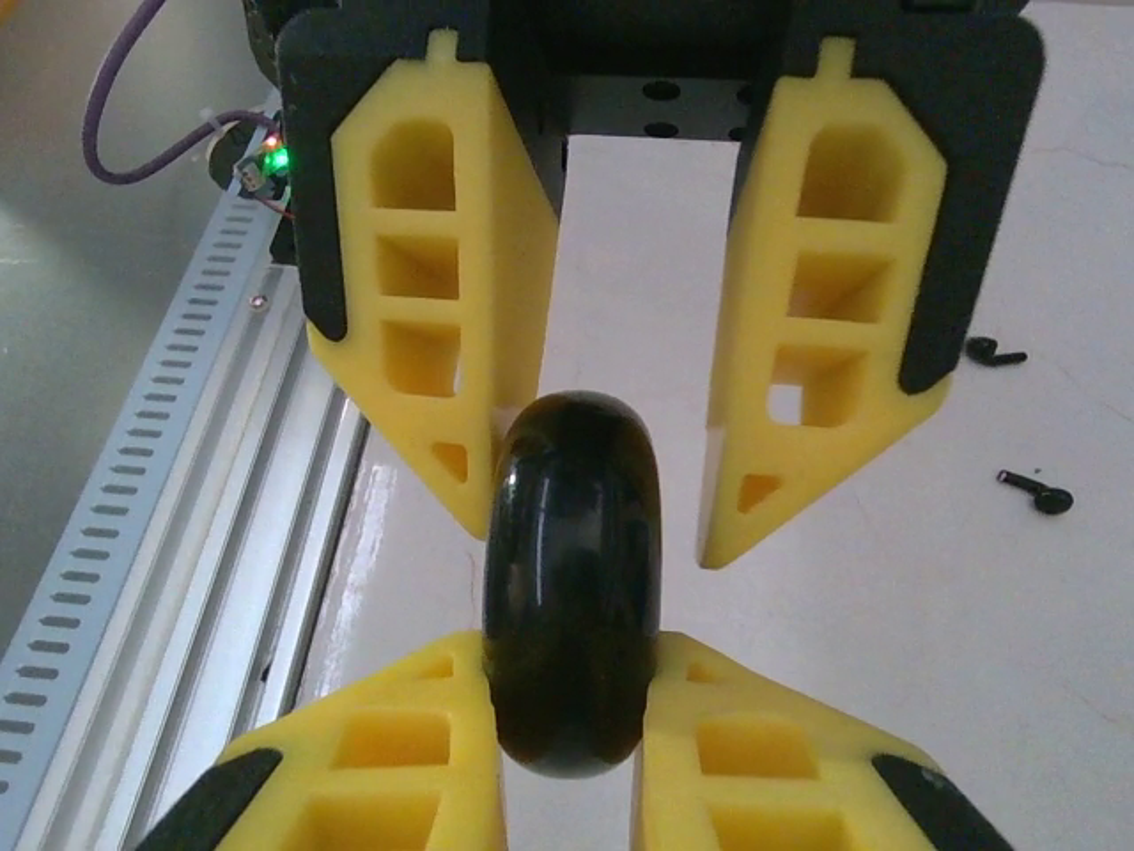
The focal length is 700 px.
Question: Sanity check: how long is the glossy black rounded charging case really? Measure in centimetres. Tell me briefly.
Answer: It comes to about 4.3 cm.

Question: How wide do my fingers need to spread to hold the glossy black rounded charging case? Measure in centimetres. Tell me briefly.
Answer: Around 1.9 cm across.

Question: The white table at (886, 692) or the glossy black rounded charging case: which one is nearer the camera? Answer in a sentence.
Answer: The glossy black rounded charging case is nearer the lens.

